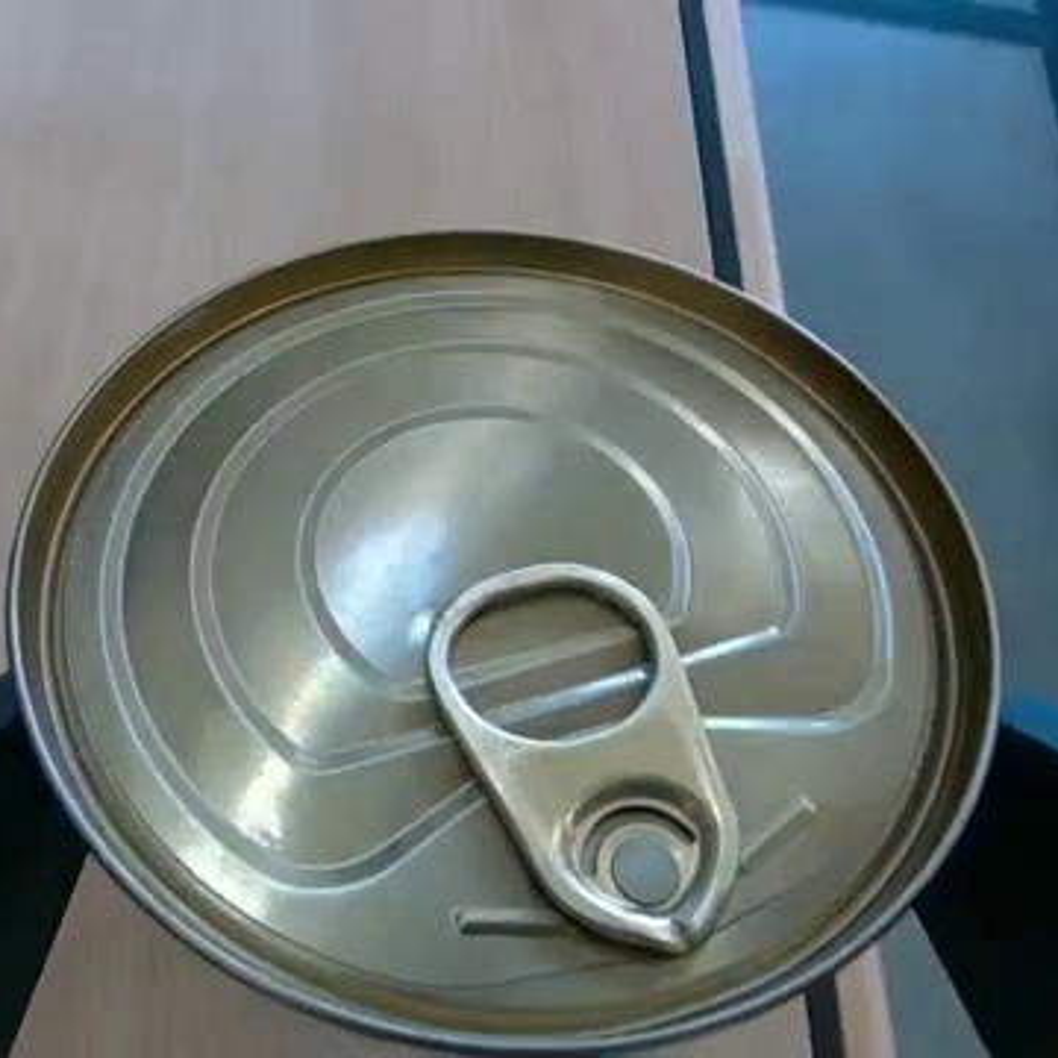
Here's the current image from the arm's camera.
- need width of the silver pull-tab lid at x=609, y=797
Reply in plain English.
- 1.9 cm or so.
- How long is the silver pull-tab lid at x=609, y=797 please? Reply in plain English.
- Roughly 3.3 cm.
